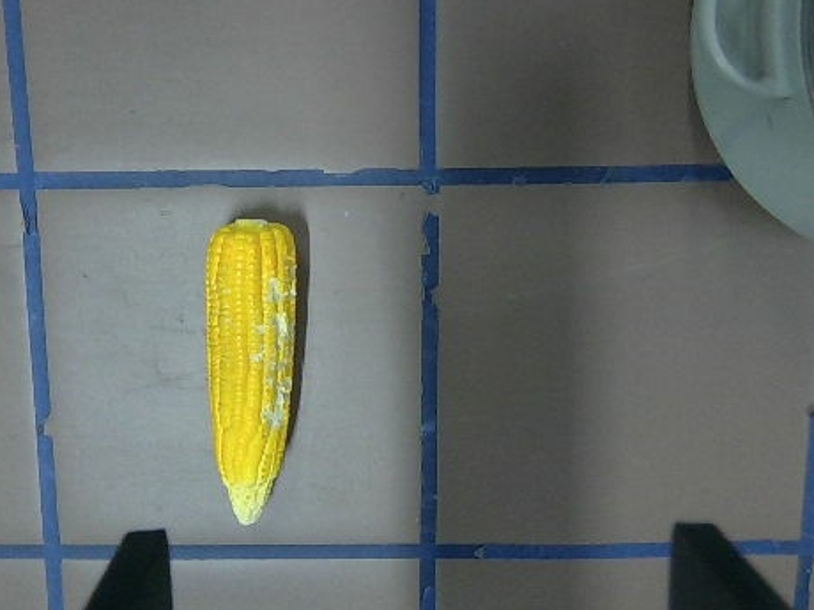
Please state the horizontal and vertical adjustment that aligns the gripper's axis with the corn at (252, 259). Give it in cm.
6.6 centimetres to the left and 2.3 centimetres up

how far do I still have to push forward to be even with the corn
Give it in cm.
approx. 29.1 centimetres

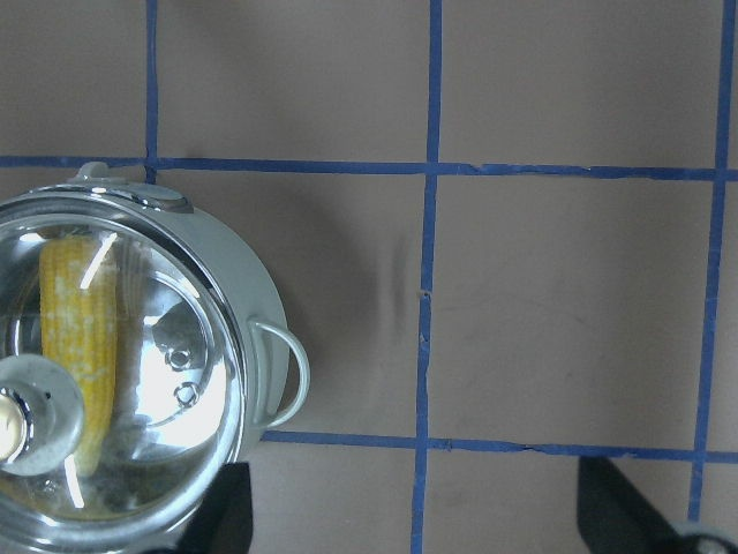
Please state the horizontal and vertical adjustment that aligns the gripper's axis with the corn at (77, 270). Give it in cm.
22.1 centimetres to the left and 4.3 centimetres up

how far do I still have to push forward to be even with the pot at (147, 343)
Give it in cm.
approx. 26.4 centimetres

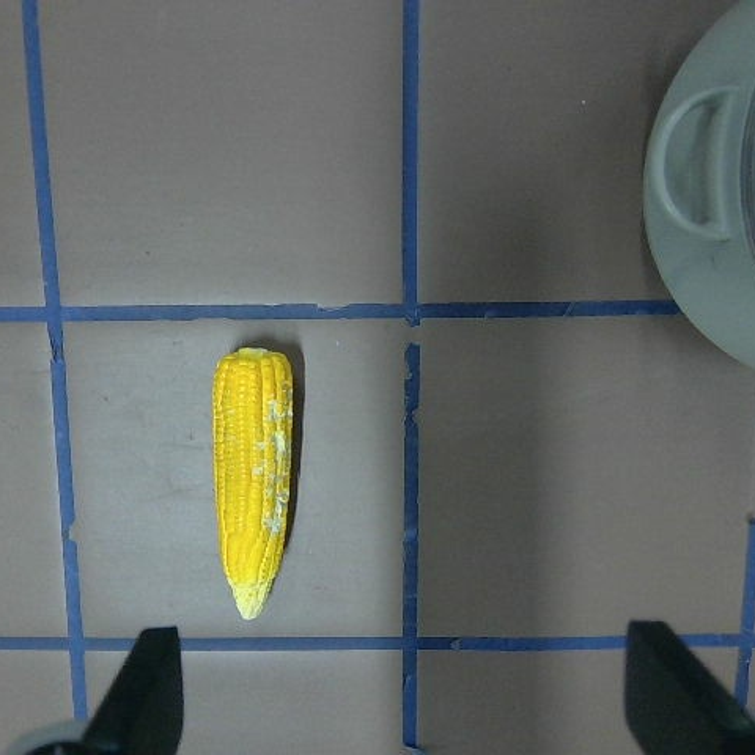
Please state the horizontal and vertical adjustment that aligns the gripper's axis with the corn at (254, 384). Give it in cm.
6.6 centimetres to the left and 2.4 centimetres up

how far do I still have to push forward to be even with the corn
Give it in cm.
approx. 29.2 centimetres

